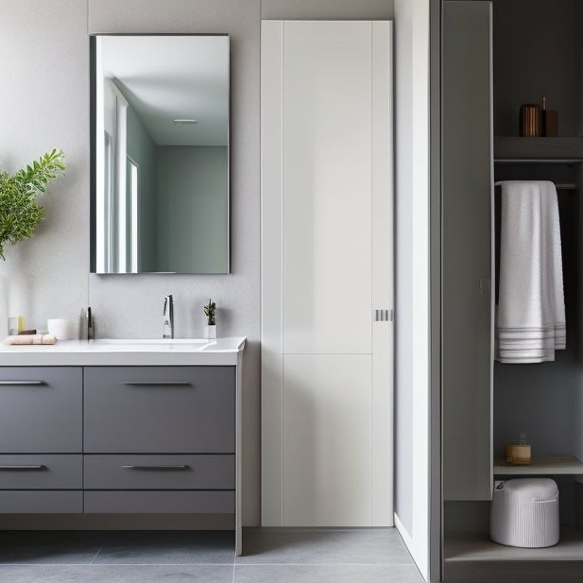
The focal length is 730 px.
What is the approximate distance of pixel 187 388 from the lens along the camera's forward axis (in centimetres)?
289

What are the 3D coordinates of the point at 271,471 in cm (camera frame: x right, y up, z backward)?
(-9, -82, -333)

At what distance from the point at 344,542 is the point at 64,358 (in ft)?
4.71

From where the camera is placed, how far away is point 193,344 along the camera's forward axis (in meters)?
3.20

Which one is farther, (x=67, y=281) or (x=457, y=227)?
(x=67, y=281)

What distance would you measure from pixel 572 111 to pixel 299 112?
3.97 feet

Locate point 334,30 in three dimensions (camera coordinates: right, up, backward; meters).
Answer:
(0.19, 1.19, -3.30)

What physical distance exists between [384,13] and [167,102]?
1.09 metres

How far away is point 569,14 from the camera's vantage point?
3.24 meters

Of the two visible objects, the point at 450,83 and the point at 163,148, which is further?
the point at 163,148

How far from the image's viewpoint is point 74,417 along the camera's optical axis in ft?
9.44

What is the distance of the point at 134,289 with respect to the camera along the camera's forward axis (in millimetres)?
3387

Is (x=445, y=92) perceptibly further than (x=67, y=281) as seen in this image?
No

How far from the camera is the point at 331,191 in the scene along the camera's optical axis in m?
3.31

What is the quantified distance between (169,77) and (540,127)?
1659 millimetres

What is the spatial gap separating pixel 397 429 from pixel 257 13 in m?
2.02

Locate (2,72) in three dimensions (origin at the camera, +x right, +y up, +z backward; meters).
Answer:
(-1.34, 1.02, -3.34)

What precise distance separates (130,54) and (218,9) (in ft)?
1.50

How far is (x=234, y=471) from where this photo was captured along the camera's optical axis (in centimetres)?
292

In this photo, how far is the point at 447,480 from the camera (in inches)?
113

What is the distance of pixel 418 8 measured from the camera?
9.24ft
